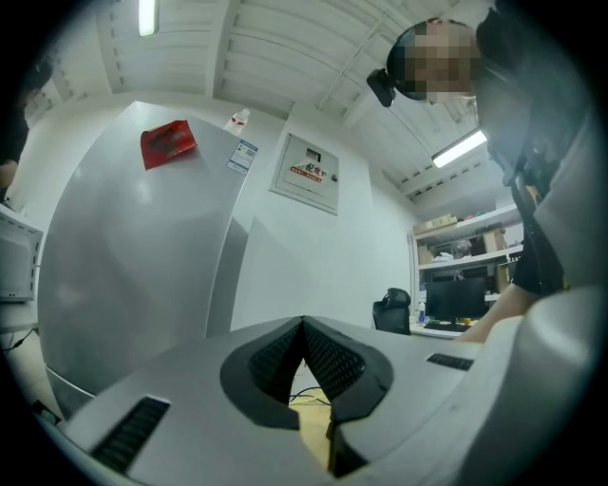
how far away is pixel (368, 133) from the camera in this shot 144.1cm or so.
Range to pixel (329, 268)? Estimated at 82.9cm.
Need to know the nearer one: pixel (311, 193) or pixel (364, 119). Pixel (311, 193) is closer.
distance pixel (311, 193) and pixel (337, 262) About 47.1cm, straight-line.
